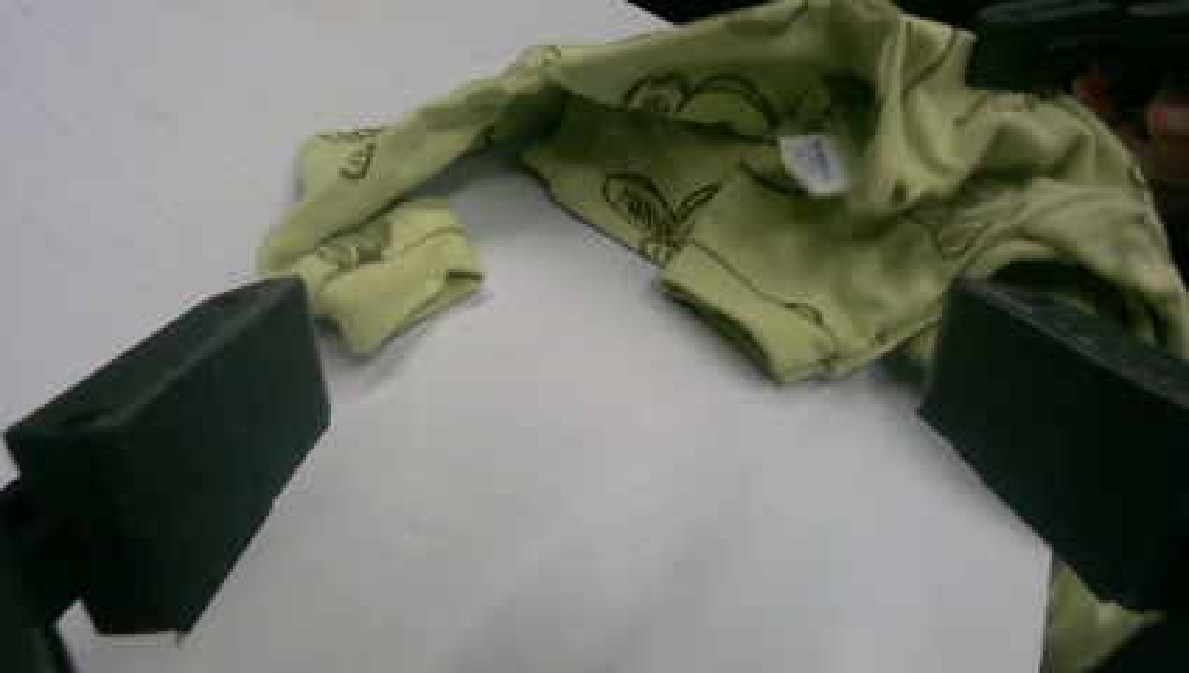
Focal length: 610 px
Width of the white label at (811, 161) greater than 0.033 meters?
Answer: No
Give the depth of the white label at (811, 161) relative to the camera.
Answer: About 0.216 meters
